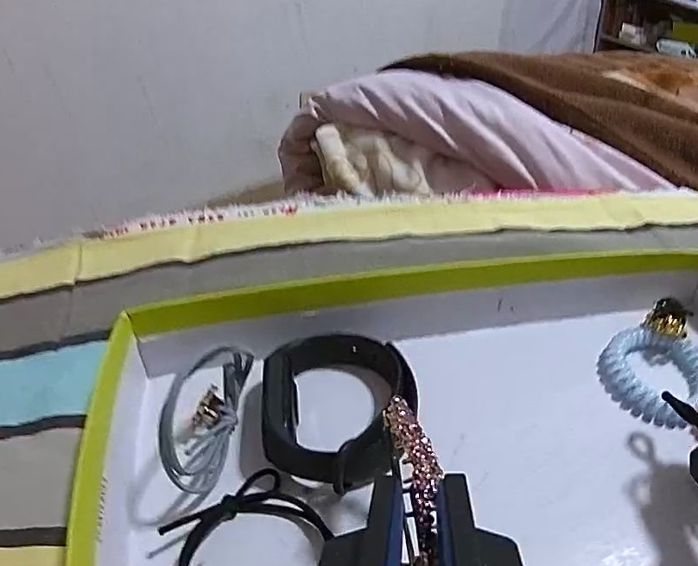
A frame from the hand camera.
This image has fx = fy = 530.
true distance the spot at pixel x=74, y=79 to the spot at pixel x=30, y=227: 32.0 centimeters.
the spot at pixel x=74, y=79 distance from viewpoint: 92.5 centimeters.
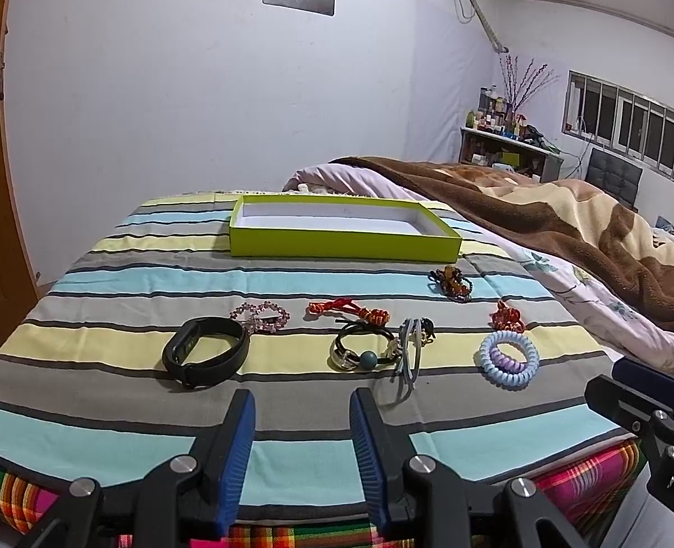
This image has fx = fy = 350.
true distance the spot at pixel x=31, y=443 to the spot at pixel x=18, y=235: 94.5 centimeters.
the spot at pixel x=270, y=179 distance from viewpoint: 156.5 centimeters.
